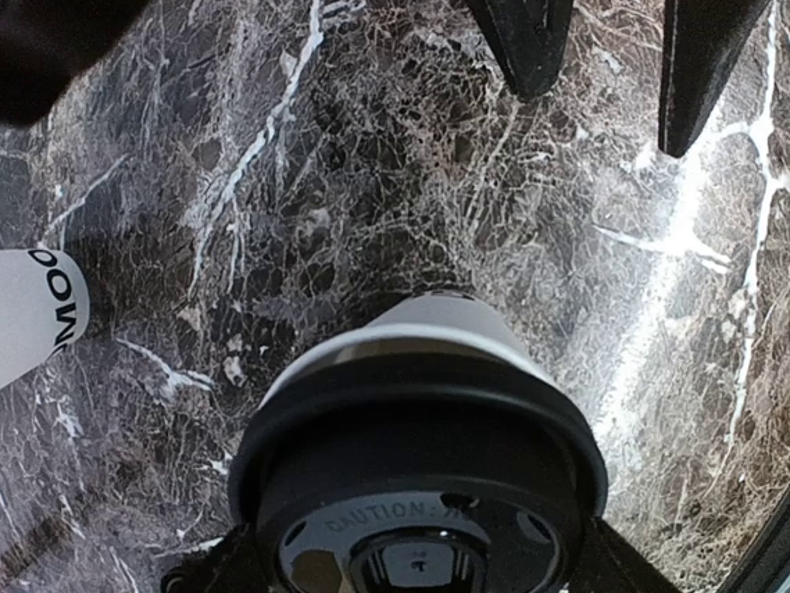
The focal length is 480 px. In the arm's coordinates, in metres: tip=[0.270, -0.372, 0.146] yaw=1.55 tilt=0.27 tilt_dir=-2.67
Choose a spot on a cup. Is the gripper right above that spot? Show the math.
Cup: at (34, 302)
Where the gripper would land: (420, 550)
Error right in the picture ~ -0.211 m
Error up in the picture ~ 0.036 m
Picture right, in the arm's axes = (cos(yaw), sin(yaw)) = (cos(1.55), sin(1.55)) = (0.021, 1.000)
Picture up, in the arm's axes = (-sin(yaw), cos(yaw)) = (-1.000, 0.021)
Move = error right * picture right + error up * picture up = -0.211 * (0.021, 1.000) + 0.036 * (-1.000, 0.021) = (-0.040, -0.210) m
Target = tip + move = (0.270, -0.372) + (-0.040, -0.210) = (0.230, -0.582) m
Length of the move = sqrt((-0.040)**2 + (-0.210)**2) = 0.214 m
Lined up (within 0.02 m)? 0.214 >= 0.02, so no
